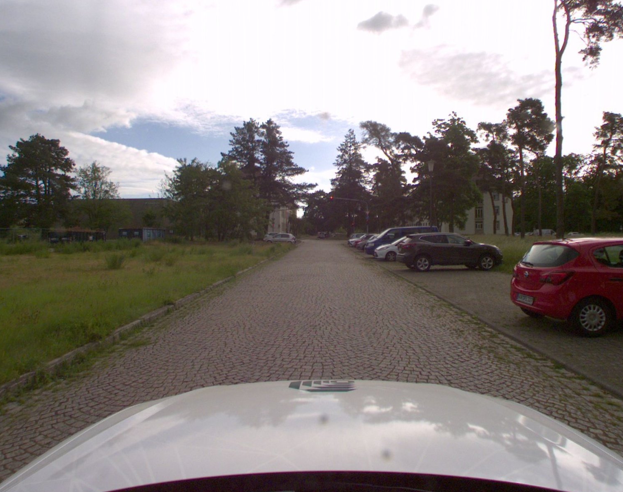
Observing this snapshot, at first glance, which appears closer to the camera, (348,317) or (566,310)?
(566,310)

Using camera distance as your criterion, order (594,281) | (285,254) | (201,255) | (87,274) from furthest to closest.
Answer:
1. (285,254)
2. (201,255)
3. (87,274)
4. (594,281)

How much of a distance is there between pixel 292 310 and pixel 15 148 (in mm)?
78794

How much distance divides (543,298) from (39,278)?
1445 centimetres

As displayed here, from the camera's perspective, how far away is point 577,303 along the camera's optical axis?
601cm

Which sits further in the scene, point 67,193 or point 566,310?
point 67,193

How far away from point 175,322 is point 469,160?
56448mm

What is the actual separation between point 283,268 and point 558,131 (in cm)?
2230

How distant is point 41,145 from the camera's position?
2681 inches

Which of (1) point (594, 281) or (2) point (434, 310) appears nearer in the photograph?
(1) point (594, 281)

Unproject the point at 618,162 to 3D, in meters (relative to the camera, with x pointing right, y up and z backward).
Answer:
(50.80, 13.71, -65.15)

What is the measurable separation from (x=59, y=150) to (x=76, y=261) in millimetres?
65117

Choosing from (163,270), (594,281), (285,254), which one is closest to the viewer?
(594,281)

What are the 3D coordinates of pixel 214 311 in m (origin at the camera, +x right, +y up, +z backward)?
(-1.94, -1.28, -8.11)

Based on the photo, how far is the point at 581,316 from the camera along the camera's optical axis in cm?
606

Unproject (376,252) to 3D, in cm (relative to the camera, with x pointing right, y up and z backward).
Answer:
(379, -33, -2314)

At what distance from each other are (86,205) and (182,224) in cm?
3437

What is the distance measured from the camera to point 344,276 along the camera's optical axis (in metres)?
14.1

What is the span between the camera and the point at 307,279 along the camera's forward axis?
13.5m

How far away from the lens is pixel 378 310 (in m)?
7.87

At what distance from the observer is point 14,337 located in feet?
16.8

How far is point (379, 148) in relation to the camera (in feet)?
207

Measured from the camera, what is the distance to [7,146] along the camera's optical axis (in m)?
67.8
